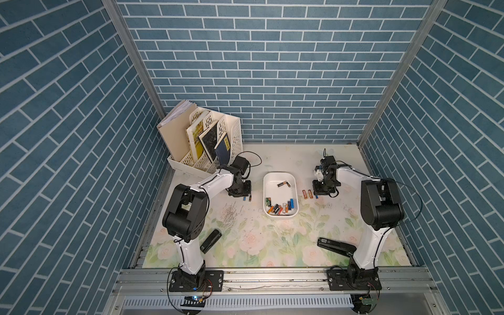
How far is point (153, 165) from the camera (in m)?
1.011
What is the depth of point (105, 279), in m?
0.689
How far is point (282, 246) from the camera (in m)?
0.840
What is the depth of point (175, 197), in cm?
51.4
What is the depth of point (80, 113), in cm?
59.8
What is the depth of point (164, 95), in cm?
100.4
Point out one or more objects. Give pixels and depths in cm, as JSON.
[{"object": "black copper battery", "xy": [280, 184], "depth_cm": 102.8}, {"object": "dark blue book", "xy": [223, 148], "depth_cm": 105.5}, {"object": "aluminium base rail", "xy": [127, 282], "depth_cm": 76.0}, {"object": "beige paper folder", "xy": [173, 127], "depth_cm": 90.6}, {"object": "black stapler", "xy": [346, 249], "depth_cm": 80.0}, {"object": "white perforated file organizer", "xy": [214, 137], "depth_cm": 101.8}]
